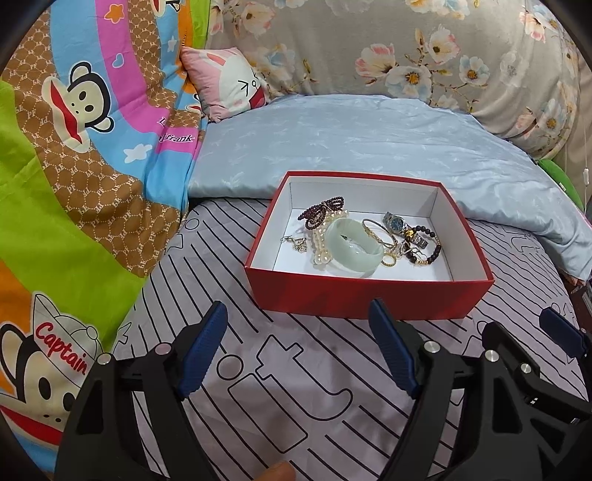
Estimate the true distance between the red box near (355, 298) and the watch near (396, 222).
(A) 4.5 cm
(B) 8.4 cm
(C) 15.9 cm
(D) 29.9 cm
C
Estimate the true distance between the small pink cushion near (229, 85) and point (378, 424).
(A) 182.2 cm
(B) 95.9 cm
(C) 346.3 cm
B
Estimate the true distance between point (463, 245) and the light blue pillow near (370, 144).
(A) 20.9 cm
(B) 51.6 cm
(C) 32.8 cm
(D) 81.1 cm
C
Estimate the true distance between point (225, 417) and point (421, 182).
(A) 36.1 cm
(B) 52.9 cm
A
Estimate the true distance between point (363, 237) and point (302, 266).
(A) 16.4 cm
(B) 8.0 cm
B
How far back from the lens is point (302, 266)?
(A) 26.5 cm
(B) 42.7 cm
A
